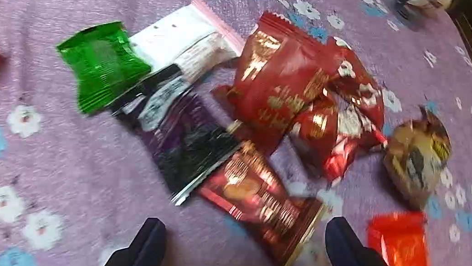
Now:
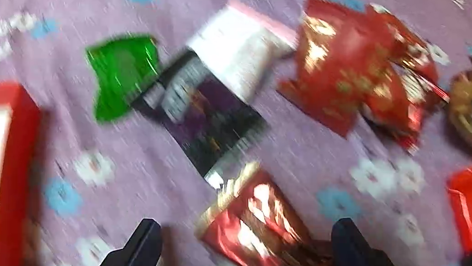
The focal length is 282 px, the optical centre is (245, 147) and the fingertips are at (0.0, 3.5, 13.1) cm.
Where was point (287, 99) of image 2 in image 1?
[219, 103]
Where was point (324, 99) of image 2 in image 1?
[253, 111]
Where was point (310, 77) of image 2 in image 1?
[242, 86]
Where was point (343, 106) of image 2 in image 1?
[271, 122]
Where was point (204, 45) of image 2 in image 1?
[154, 35]
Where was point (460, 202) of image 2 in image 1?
[380, 244]
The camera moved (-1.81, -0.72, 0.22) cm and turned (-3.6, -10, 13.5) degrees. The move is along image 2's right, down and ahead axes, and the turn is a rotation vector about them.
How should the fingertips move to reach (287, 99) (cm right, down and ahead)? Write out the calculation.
In image 1: (219, 103)
Lens distortion: small
Corrected for the turn = (219, 103) rotated by (3.6, 10, -13.5) degrees = (256, 87)
Disparity in x = 256 - 287 = -31 px
Pixels from centre = 256 - 245 = 11 px
Depth = (focal length × move right - pixels from centre × move ahead) / disparity = (282 × (-1.81) - 11 × 0.22) / (-31) = (-510.42 - 2.42) / (-31) = -512.84 / (-31) = 16.5 cm
Right of the camera = (x - centre x) × depth / focal length = (287 - 245) × 16.5 / 282 = 2.5 cm
Down from the camera = (y - centre y) × depth / focal length = (99 - 147) × 16.5 / 282 = -2.8 cm
Offset = (right, down, depth) - fingertips = (2.5, -2.8, 16.5) - (0.0, 3.5, 13.1) = (2.5, -6.3, 3.4) cm
Would the fingertips close on that exact spot? no
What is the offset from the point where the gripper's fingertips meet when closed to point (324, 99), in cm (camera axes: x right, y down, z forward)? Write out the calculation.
In image 1: (253, 111)
Lens distortion: too large to triangulate
Estimated depth ≈ 14.4 cm
Right of the camera ≈ 4.2 cm
Down from the camera ≈ -2.6 cm
Offset = (right, down, depth) - fingertips = (4.2, -2.6, 14.4) - (0.0, 3.5, 13.1) = (4.2, -6.1, 1.3) cm
Would the fingertips close on that exact spot? no
